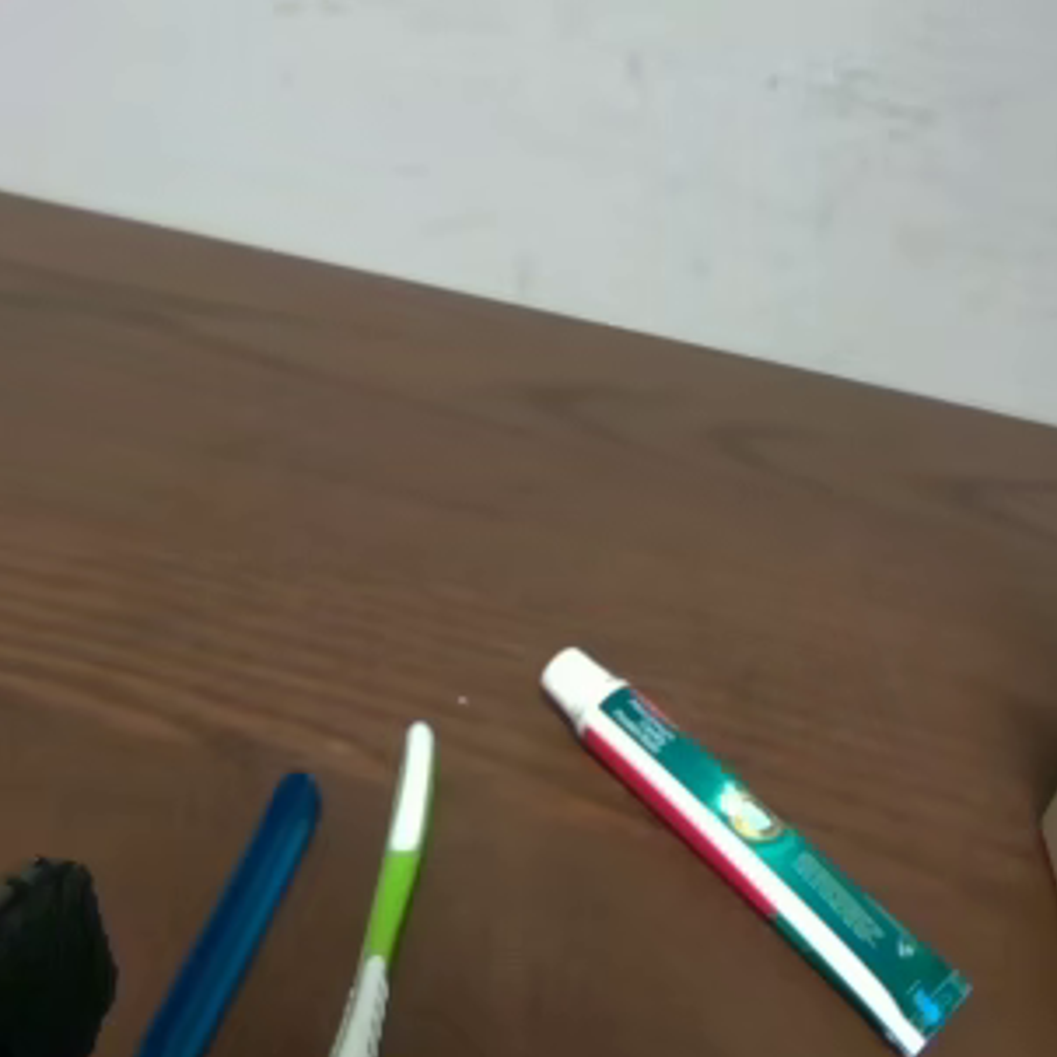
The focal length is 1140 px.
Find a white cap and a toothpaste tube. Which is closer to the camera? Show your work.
White cap: pixel (582, 684), depth ~ 34.0 cm
Toothpaste tube: pixel (883, 967), depth ~ 28.6 cm
Compare the depths: 28.6 < 34.0
Closer: toothpaste tube
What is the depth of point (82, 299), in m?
0.518
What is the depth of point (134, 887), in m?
0.274
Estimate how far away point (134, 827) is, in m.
0.288
